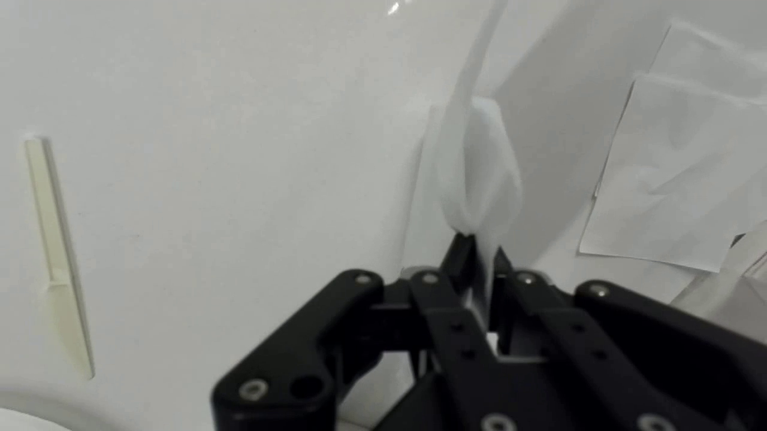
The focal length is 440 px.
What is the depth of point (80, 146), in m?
0.234
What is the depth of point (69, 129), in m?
0.231
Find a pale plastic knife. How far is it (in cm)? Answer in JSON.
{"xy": [57, 258], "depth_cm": 24.8}
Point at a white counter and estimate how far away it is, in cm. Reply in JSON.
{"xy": [239, 180], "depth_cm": 25.5}
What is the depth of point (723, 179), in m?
0.321
